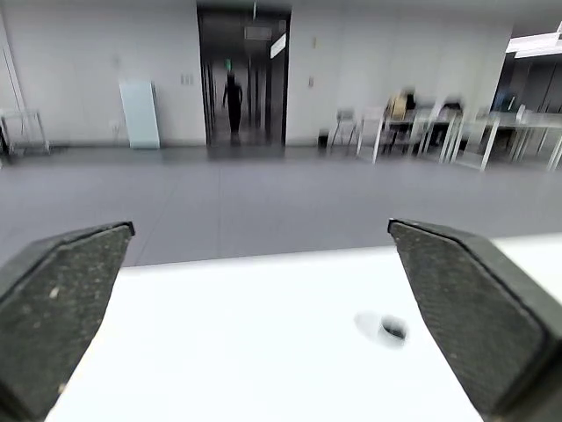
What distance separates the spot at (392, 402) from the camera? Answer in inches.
The camera is 8.9 inches from the spot at (392, 402).
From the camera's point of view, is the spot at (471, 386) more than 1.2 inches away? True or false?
true
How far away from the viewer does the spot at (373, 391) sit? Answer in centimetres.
Close to 23.3 centimetres.
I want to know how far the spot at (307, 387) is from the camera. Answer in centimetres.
The camera is 23.5 centimetres from the spot at (307, 387).
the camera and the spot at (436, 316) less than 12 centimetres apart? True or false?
true
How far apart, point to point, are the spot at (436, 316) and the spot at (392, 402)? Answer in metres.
0.207 metres or so.
